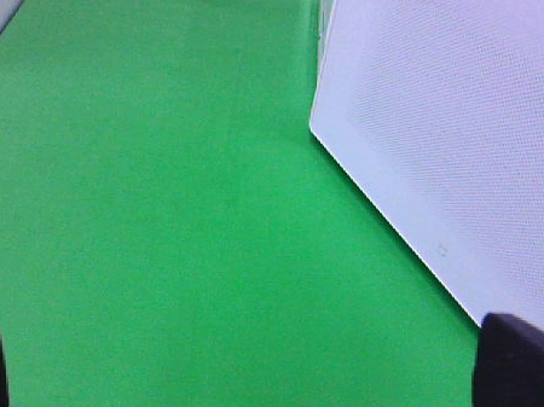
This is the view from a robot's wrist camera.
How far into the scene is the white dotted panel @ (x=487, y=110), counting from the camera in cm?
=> 35.4 cm
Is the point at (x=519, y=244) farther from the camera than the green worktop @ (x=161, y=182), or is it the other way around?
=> the green worktop @ (x=161, y=182)
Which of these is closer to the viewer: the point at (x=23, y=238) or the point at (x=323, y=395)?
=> the point at (x=323, y=395)
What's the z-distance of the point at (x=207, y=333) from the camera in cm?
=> 41.0 cm
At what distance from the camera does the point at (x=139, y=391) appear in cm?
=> 38.0 cm
